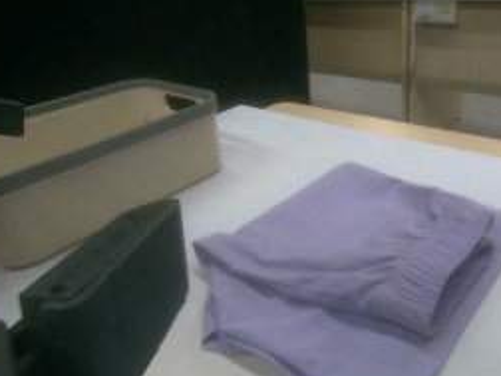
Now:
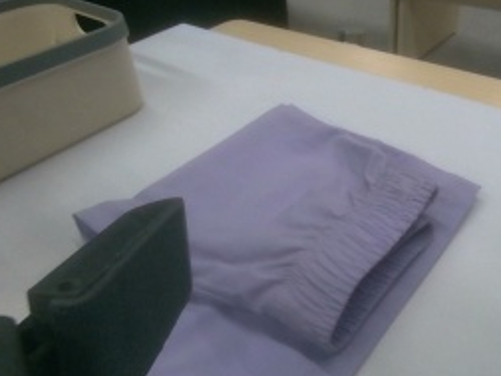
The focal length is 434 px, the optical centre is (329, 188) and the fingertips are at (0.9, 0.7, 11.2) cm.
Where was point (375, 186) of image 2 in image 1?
[441, 216]
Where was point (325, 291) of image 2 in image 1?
[421, 285]
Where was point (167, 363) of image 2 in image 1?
[292, 347]
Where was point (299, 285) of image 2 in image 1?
[398, 282]
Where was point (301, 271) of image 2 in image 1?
[399, 272]
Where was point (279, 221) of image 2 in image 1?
[368, 241]
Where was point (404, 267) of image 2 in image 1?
[474, 277]
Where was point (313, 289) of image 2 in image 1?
[411, 284]
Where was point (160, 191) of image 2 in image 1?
[259, 227]
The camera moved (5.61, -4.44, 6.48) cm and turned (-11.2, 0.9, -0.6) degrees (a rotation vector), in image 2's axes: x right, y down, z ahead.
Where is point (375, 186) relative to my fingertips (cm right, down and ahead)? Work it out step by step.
In image 1: (441, 216)
Lens distortion: small
Corrected for the turn = (441, 216) rotated by (11.2, -0.9, 0.6) degrees = (435, 132)
Shift in x = 435 - 375 = 60 px
Pixels from centre = 435 - 329 = 106 px
Depth = (focal length * move right - pixels from centre * move ahead) / shift = (434 * 5.61 - 106 * 6.48) / 60 = (2434.74 - 686.88) / 60 = 1747.86 / 60 = 29.1 cm
Right of the camera = (x - centre x) * depth / focal length = (375 - 329) * 29.1 / 434 = 3.1 cm
Down from the camera = (y - centre y) * depth / focal length = (186 - 188) * 29.1 / 434 = -0.1 cm
From the fingertips = (right, down, depth) - fingertips = (3.1, -0.1, 29.1) - (0.9, 0.7, 11.2) = (2.2, -0.8, 17.9) cm
Between the fingers? no
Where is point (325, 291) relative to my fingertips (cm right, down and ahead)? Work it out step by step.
In image 1: (421, 285)
Lens distortion: small
Corrected for the turn = (421, 285) rotated by (11.2, -0.9, 0.6) degrees = (411, 199)
Shift in y = 199 - 291 = -92 px
Pixels from centre = 199 - 188 = 11 px
Depth = (focal length * move down - pixels from centre * move ahead) / shift = (434 * (-4.44) - 11 * 6.48) / (-92) = (-1926.96 - 71.28) / (-92) = -1998.24 / (-92) = 21.7 cm
Right of the camera = (x - centre x) * depth / focal length = (325 - 329) * 21.7 / 434 = -0.2 cm
Down from the camera = (y - centre y) * depth / focal length = (291 - 188) * 21.7 / 434 = 5.1 cm
From the fingertips = (right, down, depth) - fingertips = (-0.2, 5.1, 21.7) - (0.9, 0.7, 11.2) = (-1.1, 4.4, 10.5) cm
Between the fingers? no
